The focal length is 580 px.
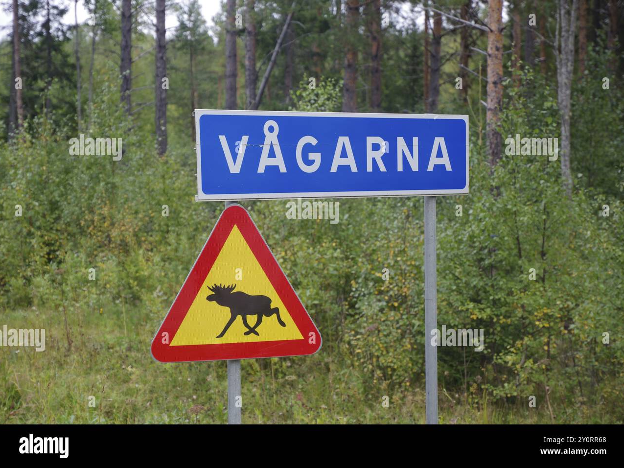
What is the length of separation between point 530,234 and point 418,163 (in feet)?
13.0

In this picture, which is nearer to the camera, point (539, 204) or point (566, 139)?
point (539, 204)

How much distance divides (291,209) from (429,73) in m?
19.4

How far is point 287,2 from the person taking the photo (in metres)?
16.9

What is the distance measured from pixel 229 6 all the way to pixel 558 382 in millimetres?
13876

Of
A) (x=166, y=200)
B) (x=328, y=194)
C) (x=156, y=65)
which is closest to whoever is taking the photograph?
(x=328, y=194)

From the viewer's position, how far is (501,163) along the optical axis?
6.61m

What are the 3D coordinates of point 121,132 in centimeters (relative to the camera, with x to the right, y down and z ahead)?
(-397, -211, 1203)

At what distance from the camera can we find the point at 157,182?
431 inches

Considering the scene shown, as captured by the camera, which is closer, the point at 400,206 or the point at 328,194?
the point at 328,194

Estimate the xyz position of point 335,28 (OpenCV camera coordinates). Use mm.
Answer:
(655, -5843, 16437)

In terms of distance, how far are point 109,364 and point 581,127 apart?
14.2 metres

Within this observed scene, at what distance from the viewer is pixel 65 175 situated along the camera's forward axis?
12.4 metres

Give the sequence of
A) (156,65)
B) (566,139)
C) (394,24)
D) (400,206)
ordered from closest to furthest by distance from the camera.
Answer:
(400,206)
(566,139)
(156,65)
(394,24)

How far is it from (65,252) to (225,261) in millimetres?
9147

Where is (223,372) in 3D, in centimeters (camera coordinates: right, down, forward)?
(-104, 163, 680)

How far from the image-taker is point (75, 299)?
882 cm

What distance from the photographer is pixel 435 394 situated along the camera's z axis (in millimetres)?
3011

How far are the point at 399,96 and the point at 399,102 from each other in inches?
23.0

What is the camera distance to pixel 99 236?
1059cm

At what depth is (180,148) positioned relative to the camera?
1219 inches

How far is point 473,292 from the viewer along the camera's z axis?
22.1 ft

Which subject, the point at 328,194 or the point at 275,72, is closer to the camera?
the point at 328,194
